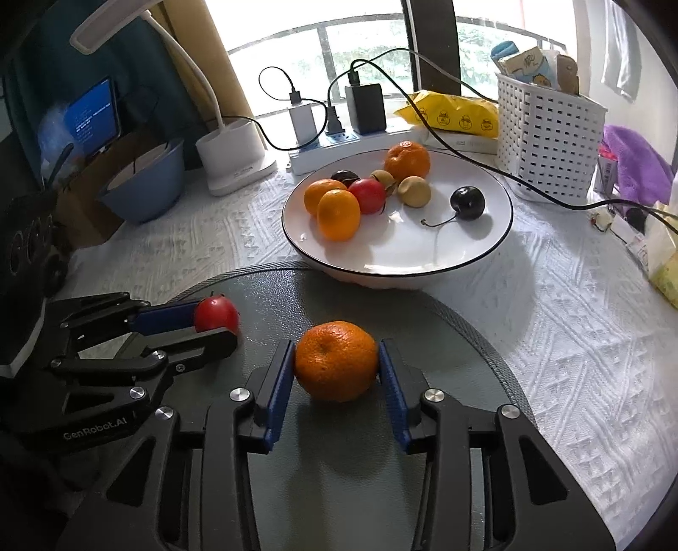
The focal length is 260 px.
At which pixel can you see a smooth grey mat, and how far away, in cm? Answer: (365, 500), 8.5 centimetres
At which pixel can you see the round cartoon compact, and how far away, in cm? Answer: no round cartoon compact in view
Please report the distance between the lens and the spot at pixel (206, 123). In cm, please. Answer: 34.0
